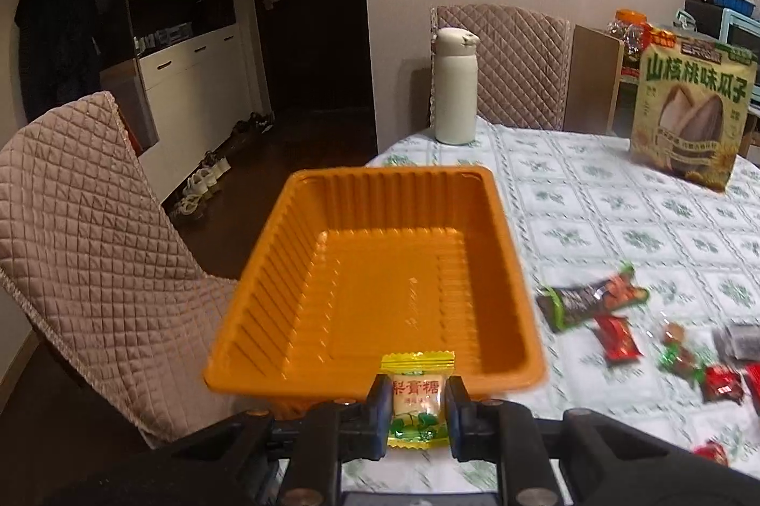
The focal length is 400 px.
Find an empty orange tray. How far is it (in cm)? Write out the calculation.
Location: (280, 291)
Edges: (233, 293), (523, 276)
Apparent span = sqrt((523 - 233)**2 + (293 - 276)**2) = 290 px
Physical span ~ 21.5 cm
Distance from the camera = focal length * physical span / apparent span = 400 * 21.5 / 290 = 29.7 cm
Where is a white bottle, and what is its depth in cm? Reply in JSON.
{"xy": [455, 86], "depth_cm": 55.1}
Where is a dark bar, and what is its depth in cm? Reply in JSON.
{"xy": [592, 296], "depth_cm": 33.0}
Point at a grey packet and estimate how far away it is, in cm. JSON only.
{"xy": [748, 339], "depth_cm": 28.0}
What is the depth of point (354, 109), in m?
2.86
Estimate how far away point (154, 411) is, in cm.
60.3
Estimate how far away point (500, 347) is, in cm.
28.1
